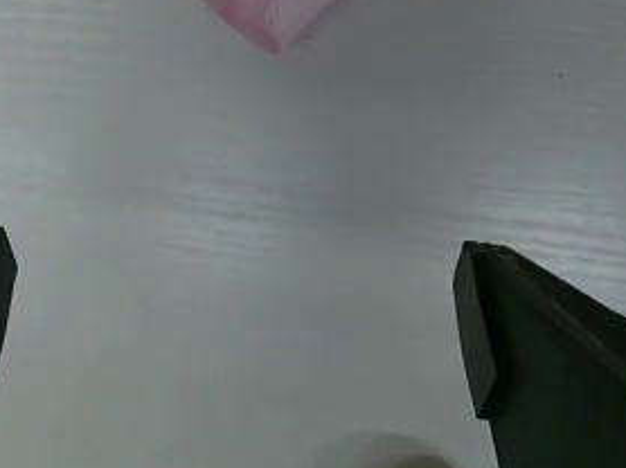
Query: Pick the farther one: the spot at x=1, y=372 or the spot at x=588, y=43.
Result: The spot at x=1, y=372
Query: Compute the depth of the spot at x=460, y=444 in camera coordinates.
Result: 33.4 cm
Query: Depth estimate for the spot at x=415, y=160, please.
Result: 27.2 cm
